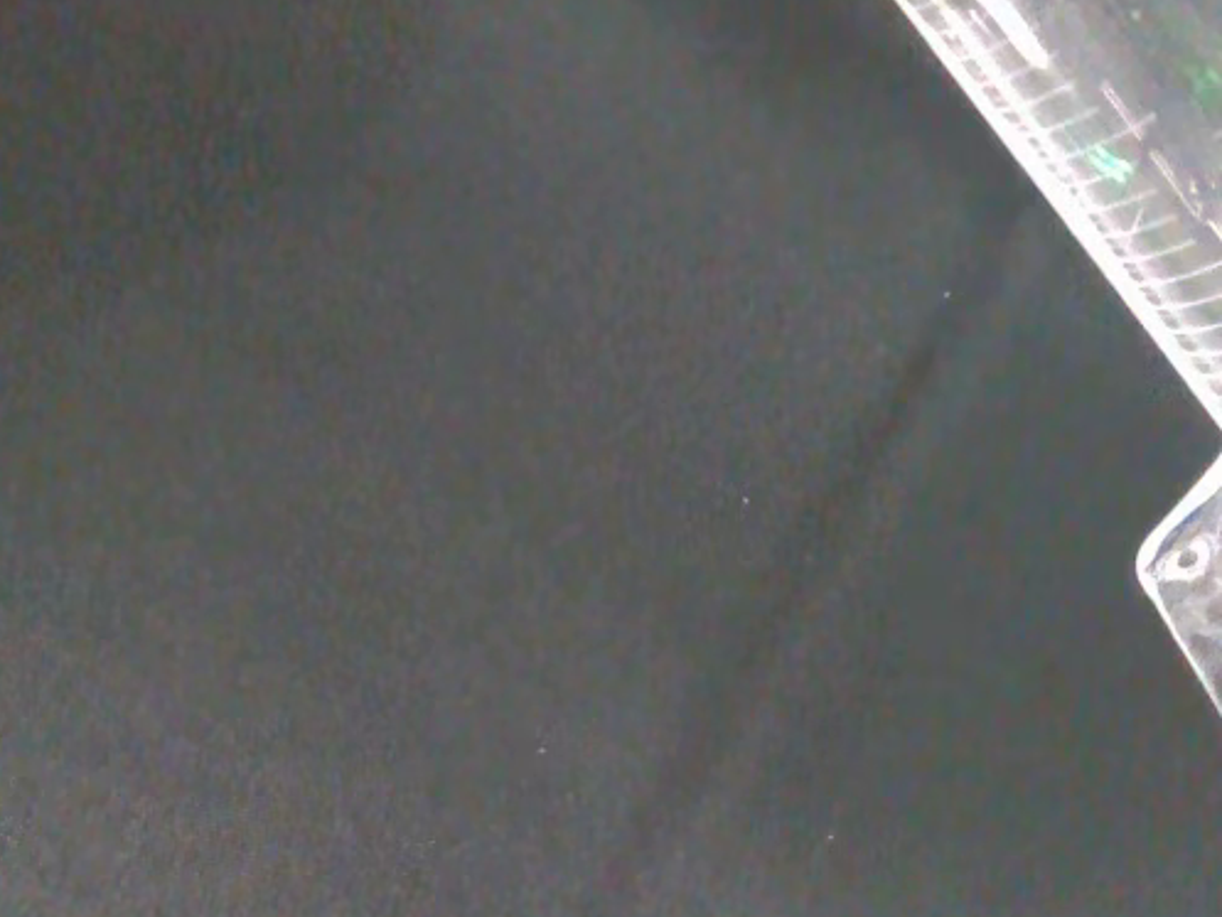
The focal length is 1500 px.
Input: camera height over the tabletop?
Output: Approximately 0.262 m.
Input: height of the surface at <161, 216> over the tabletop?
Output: Approximately 0.000 m.
